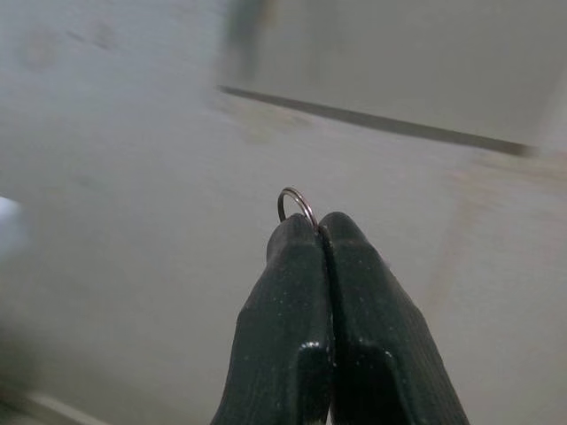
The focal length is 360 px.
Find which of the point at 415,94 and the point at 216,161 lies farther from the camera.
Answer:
the point at 216,161
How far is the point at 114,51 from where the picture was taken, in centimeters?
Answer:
38.8 centimeters
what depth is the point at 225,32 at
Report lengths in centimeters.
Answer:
33.4 centimeters
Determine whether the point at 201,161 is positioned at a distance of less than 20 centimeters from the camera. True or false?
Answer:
false
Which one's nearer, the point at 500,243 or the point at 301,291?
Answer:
the point at 301,291
